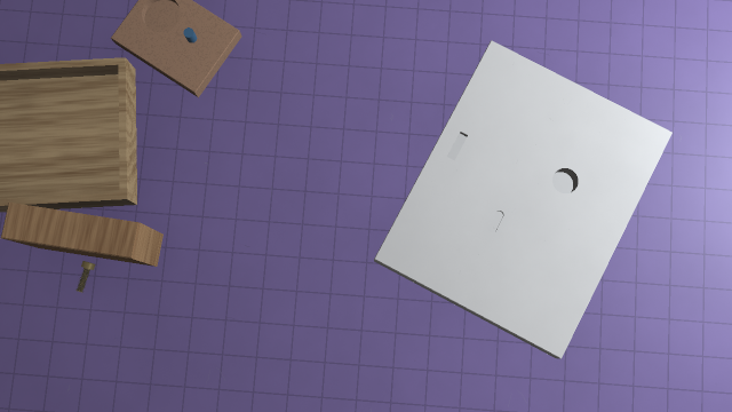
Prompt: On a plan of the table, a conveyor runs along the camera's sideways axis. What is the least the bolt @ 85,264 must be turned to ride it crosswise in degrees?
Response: 16

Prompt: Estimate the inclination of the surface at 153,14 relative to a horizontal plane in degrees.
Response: 1

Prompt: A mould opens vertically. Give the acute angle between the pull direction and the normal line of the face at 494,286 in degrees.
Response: 0

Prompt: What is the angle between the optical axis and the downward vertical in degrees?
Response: 9

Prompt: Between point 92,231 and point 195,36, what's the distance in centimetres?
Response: 17

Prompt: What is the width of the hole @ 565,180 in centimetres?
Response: 2

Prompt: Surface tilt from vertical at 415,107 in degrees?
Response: 90

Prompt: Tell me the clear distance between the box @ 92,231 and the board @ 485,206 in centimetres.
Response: 16

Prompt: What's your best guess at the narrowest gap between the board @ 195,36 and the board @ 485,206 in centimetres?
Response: 17

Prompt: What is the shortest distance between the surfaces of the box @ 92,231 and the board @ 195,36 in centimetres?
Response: 11

